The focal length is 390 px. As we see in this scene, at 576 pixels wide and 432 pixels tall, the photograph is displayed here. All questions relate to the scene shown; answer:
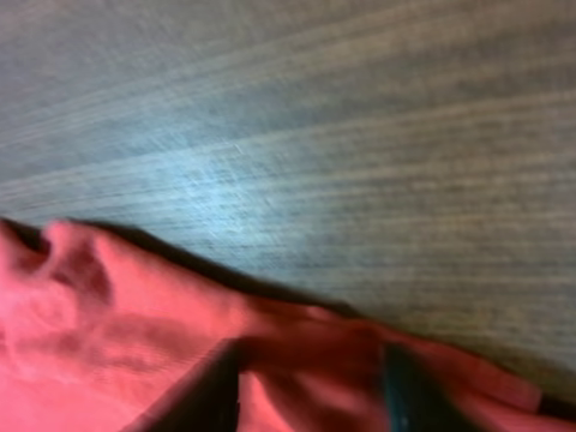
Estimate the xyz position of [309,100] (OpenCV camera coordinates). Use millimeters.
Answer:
(6, -31, 105)

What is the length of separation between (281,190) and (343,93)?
32mm

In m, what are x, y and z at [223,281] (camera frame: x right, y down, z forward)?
(-0.020, 0.020, 0.124)

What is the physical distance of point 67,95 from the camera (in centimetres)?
14.7

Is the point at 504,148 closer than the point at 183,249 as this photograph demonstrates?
Yes

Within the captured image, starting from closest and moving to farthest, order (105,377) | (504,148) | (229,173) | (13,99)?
1. (504,148)
2. (229,173)
3. (105,377)
4. (13,99)

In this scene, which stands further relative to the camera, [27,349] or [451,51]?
[27,349]

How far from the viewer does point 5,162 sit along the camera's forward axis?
0.17 metres

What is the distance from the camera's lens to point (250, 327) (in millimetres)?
112

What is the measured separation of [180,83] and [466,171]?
0.09 metres

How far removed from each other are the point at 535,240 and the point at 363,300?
4.4 centimetres

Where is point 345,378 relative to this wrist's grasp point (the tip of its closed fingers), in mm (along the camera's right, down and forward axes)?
(8, 9, 9)

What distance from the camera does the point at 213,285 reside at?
0.12 meters

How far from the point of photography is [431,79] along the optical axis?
9.0 cm

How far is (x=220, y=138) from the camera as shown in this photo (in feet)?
0.39

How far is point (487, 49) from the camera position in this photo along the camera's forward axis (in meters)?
0.08

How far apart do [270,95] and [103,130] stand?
6.7cm

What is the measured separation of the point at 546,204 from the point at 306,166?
5.9 centimetres

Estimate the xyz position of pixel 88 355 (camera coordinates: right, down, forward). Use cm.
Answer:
(-6.9, 4.9, 14.2)

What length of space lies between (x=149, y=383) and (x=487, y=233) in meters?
0.11

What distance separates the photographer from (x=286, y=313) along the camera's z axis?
0.11 meters

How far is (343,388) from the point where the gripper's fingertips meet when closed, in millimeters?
16

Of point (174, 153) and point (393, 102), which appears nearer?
point (393, 102)

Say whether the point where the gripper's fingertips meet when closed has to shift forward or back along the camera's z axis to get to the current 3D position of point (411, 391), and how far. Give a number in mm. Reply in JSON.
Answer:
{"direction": "back", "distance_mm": 30}

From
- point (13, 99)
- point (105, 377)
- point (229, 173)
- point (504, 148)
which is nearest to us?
point (504, 148)

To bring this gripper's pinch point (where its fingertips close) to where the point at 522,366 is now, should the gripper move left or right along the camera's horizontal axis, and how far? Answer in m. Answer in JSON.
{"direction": "right", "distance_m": 0.047}

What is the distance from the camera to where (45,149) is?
155 mm
